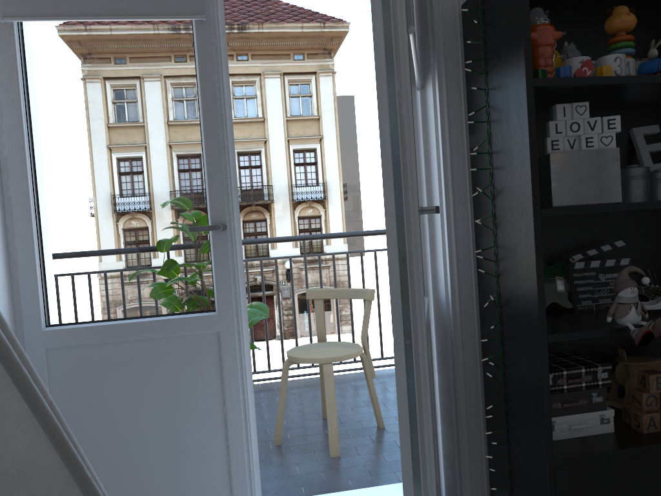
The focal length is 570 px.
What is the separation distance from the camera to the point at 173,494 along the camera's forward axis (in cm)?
175

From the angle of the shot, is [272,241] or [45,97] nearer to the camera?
[45,97]

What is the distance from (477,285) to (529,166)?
46 centimetres

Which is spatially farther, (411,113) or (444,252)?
(444,252)

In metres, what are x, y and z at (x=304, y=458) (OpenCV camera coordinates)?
(-0.12, 0.93, 2.59)

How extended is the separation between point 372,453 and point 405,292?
156 cm

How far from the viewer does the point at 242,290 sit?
1.80m

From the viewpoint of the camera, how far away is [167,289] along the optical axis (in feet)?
5.69

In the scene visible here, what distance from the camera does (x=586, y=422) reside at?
151 cm

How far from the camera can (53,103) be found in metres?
1.66

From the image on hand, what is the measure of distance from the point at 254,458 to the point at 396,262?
36.1 inches

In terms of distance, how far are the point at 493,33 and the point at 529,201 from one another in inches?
18.1

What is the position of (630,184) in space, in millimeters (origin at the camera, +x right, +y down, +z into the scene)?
(864, -196, 1647)

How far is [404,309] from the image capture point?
1.27 metres

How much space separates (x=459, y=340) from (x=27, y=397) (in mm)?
1181

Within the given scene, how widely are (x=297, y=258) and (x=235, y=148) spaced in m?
5.20

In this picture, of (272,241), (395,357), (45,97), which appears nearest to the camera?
(395,357)

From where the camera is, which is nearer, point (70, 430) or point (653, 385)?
point (70, 430)

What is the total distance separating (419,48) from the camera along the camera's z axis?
1.78 metres

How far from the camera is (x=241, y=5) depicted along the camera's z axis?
24709mm

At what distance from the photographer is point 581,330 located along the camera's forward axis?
4.57 ft

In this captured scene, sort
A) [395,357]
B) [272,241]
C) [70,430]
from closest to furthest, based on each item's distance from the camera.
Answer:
[70,430] → [395,357] → [272,241]

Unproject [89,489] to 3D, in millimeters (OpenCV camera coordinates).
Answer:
(-398, 391, 945)
